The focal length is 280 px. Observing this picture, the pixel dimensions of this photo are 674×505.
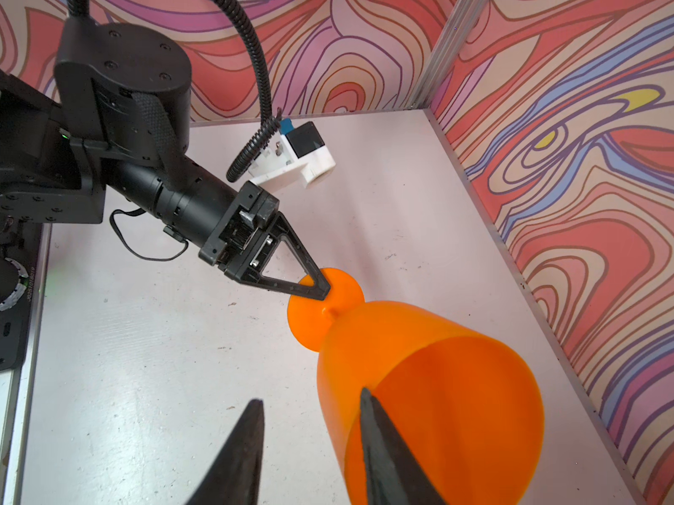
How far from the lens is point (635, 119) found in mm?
396

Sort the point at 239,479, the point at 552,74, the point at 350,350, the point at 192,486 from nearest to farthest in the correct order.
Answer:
the point at 239,479 < the point at 350,350 < the point at 192,486 < the point at 552,74

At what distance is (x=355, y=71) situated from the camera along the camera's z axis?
1.950 feet

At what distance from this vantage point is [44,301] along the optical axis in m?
0.329

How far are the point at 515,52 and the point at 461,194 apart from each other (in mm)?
227

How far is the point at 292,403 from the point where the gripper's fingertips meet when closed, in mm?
296

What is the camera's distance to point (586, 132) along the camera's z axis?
44.2 centimetres

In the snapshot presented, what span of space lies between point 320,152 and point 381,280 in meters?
0.255

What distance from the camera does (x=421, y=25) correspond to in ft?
1.831

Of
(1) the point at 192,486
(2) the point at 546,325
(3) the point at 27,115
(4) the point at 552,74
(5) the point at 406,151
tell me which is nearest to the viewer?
(3) the point at 27,115

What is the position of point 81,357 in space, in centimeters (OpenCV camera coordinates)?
(-31.4, 12.1, 31.6)

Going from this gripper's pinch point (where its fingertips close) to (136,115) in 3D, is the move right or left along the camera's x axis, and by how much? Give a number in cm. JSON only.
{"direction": "left", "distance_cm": 10.6}

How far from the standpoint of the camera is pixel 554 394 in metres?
0.452

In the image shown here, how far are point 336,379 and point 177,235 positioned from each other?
0.180 meters

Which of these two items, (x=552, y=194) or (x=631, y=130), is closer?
(x=631, y=130)

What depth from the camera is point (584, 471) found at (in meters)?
0.416

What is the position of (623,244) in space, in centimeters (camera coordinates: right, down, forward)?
(38.1, -1.1, 42.4)

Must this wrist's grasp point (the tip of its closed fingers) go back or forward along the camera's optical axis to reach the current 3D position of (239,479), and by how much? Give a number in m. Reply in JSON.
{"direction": "back", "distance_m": 0.032}

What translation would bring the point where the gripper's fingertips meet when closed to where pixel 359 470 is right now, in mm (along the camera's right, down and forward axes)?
(20, 28, 17)

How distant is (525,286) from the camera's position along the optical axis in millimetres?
541

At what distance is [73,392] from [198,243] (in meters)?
0.262

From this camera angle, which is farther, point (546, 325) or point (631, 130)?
point (546, 325)

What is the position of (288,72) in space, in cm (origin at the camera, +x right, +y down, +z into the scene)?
(-9.8, -33.0, 54.7)

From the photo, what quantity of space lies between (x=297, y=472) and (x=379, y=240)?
32.8 centimetres

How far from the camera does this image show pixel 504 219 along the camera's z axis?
1.867 feet

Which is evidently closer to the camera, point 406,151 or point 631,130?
point 631,130

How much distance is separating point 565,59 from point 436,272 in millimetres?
339
